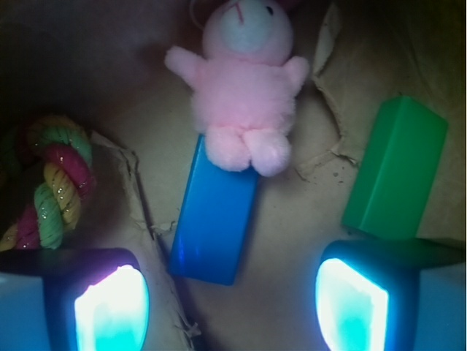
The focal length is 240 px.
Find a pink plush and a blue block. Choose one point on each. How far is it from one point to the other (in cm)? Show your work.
Pink plush: at (245, 84), depth ~ 8.8 cm
Blue block: at (220, 197), depth ~ 10.3 cm
Offset across the image ~ 4.4 cm
Depth offset = 10.3 - 8.8 = 1.5 cm
Straight-line distance = sqrt(offset across the image**2 + depth offset**2) = sqrt(4.4**2 + 1.5**2) = 4.6 cm
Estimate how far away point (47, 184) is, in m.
0.089
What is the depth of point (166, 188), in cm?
12.0
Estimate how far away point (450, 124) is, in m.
0.110
